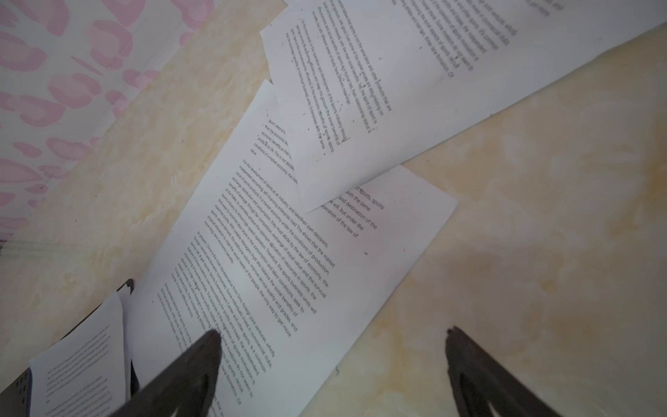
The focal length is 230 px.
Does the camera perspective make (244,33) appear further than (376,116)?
Yes

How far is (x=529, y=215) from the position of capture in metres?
0.122

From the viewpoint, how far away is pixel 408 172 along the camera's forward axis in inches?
6.12

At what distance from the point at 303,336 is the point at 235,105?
23.1 cm

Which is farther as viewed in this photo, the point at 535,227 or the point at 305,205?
the point at 305,205

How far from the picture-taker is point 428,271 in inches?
5.40

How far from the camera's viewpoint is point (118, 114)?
42.5 centimetres

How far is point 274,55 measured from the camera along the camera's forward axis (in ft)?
0.815

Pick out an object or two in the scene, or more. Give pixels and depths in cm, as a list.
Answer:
- tilted sheet (288, 253): 18.4 cm

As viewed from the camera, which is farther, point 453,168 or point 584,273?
point 453,168

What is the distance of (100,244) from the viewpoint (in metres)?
0.334

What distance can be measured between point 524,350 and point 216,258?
22.9 centimetres

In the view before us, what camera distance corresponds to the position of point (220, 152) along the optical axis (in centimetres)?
25.4

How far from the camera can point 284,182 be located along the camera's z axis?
20.3 centimetres

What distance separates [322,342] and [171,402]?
10.4 centimetres

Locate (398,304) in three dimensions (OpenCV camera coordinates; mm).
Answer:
(40, 53, 141)

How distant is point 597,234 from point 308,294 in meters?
0.160

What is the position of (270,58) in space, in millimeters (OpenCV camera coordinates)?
(-65, -151, 250)
